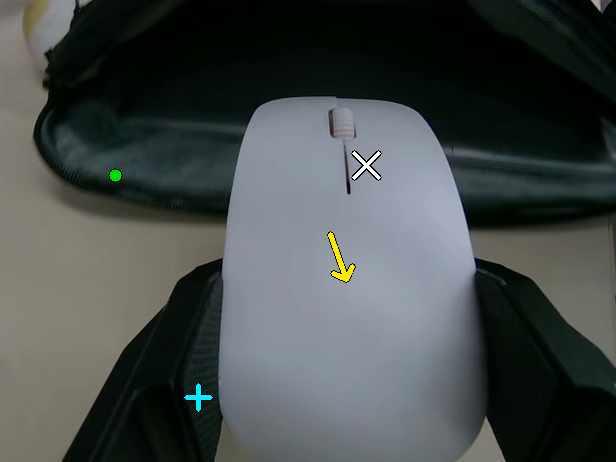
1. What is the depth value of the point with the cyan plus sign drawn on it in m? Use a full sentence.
The point with the cyan plus sign drawn on it appears at a camera distance of 0.063 m.
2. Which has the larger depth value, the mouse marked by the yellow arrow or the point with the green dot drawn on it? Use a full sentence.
Out of the mouse marked by the yellow arrow and the point with the green dot drawn on it, the one further from the camera is the point with the green dot drawn on it.
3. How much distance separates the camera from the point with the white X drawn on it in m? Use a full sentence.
The distance between the lens and the point with the white X drawn on it is 0.092 m.
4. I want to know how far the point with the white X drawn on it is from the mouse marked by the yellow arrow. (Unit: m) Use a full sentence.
The real-world distance between the point with the white X drawn on it and the mouse marked by the yellow arrow is approximately 0.031 m.
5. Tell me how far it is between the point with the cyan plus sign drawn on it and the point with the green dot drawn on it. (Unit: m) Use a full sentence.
Going straight from the point with the cyan plus sign drawn on it to the point with the green dot drawn on it covers 0.171 m.
